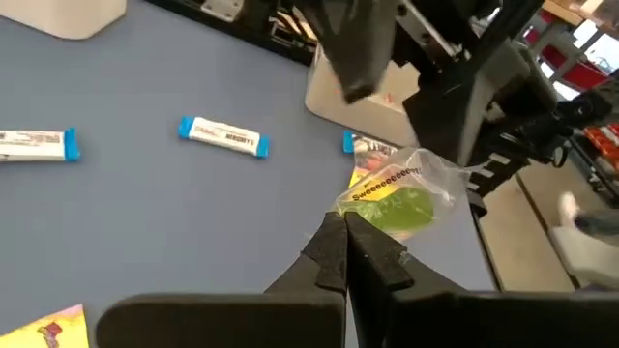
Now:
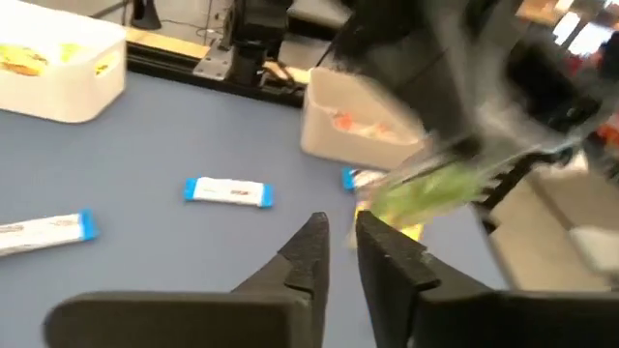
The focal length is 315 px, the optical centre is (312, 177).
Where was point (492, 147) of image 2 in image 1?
moved
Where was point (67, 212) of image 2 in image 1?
[52, 128]
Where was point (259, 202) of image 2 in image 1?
[255, 151]
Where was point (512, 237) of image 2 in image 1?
[492, 231]
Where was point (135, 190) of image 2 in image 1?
[127, 119]
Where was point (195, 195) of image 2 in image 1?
[190, 134]
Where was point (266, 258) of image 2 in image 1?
[255, 207]
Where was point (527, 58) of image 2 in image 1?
moved
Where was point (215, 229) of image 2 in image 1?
[206, 171]
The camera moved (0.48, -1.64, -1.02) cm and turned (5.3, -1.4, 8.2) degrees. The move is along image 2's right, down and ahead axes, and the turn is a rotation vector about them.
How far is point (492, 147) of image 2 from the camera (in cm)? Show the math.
Match in image 1: it moved, so can't triangulate
Depth by eye ~ 10.7 cm
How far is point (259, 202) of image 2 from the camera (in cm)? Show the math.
Match in image 1: (255, 151)
Lens distortion: small
With the camera's turn undone = (255, 151) rotated by (-5.3, 1.4, -8.2) degrees = (262, 188)
Disparity in y = 188 - 202 = -14 px
Pixels from centre = 188 - 177 = 11 px
Depth = (focal length * move down - pixels from centre * move ahead) / disparity = (315 * (-1.64) - 11 * (-1.02)) / (-14) = (-516.6 - (-11.22)) / (-14) = -505.38 / (-14) = 36.1 cm
